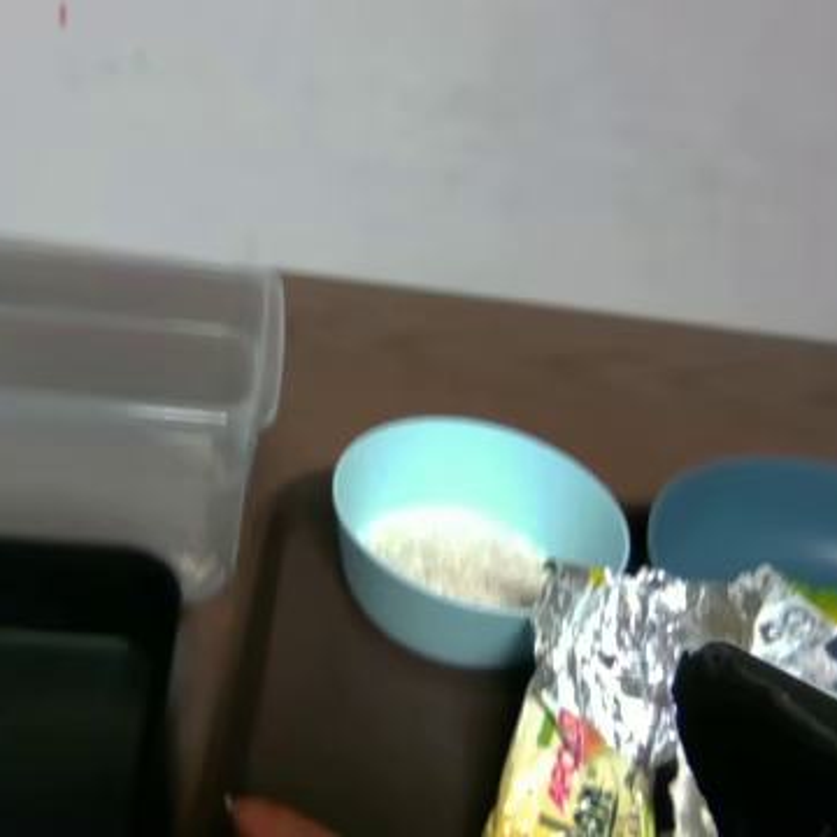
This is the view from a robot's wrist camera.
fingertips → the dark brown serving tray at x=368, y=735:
0.186 meters
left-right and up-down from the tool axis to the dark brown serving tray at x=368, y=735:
right 0.018 meters and down 0.143 meters
